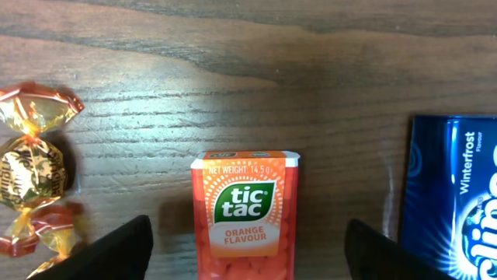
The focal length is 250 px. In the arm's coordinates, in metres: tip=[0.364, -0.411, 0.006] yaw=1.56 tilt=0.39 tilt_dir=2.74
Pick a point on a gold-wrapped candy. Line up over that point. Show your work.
Gold-wrapped candy: pixel (31, 171)
Where the gripper would land: (243, 233)
Offset right in the image ≈ -0.076 m
Offset up in the image ≈ 0.025 m
Image right, in the arm's axes = (cos(yaw), sin(yaw)) = (cos(1.56), sin(1.56)) = (0.011, 1.000)
Image up, in the arm's axes = (-sin(yaw), cos(yaw)) = (-1.000, 0.011)
Move = offset right · image right + offset up · image up = -0.076 · (0.011, 1.000) + 0.025 · (-1.000, 0.011) = (-0.026, -0.076) m
Goal = tip + move = (0.364, -0.411) + (-0.026, -0.076) = (0.338, -0.487) m
Length of the move = √((-0.026)² + (-0.076)²) = 0.080 m
Lined up before the move (within 0.02 m)? 0.080 ≥ 0.02, so no
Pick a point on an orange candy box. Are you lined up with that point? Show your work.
Orange candy box: pixel (245, 226)
Where the gripper would land: (243, 233)
Offset right in the image ≈ 0.000 m
Offset up in the image ≈ 0.006 m
Image right, in the arm's axes = (cos(yaw), sin(yaw)) = (cos(1.56), sin(1.56)) = (0.011, 1.000)
Image up, in the arm's axes = (-sin(yaw), cos(yaw)) = (-1.000, 0.011)
Move = offset right · image right + offset up · image up = 0.000 · (0.011, 1.000) + 0.006 · (-1.000, 0.011) = (-0.006, 0.000) m
Goal = tip + move = (0.364, -0.411) + (-0.006, 0.000) = (0.358, -0.411) m
Length of the move = √((-0.006)² + 0.000²) = 0.006 m
Lined up (within 0.02 m)? 0.006 < 0.02, so yes
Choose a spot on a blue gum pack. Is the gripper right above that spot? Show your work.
Blue gum pack: pixel (454, 195)
Where the gripper would land: (243, 233)
Offset right in the image ≈ 0.070 m
Offset up in the image ≈ 0.020 m
Image right, in the arm's axes = (cos(yaw), sin(yaw)) = (cos(1.56), sin(1.56)) = (0.011, 1.000)
Image up, in the arm's axes = (-sin(yaw), cos(yaw)) = (-1.000, 0.011)
Move = offset right · image right + offset up · image up = 0.070 · (0.011, 1.000) + 0.020 · (-1.000, 0.011) = (-0.019, 0.070) m
Goal = tip + move = (0.364, -0.411) + (-0.019, 0.070) = (0.345, -0.341) m
Length of the move = √((-0.019)² + 0.070²) = 0.073 m
Lined up (within 0.02 m)? 0.073 ≥ 0.02, so no
